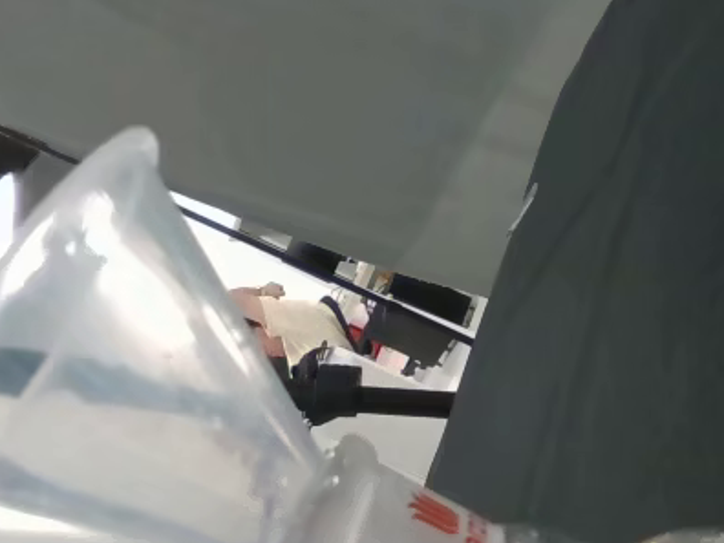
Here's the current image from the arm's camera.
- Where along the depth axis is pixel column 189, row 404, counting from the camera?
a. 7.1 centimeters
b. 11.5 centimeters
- b
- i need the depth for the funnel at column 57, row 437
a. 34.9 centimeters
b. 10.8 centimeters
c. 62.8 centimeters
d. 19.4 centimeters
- b
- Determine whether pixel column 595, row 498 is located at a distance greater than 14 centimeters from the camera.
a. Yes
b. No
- a
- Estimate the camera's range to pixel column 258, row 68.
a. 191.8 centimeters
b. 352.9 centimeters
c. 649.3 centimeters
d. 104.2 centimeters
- a
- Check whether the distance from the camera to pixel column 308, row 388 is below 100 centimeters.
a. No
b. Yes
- b
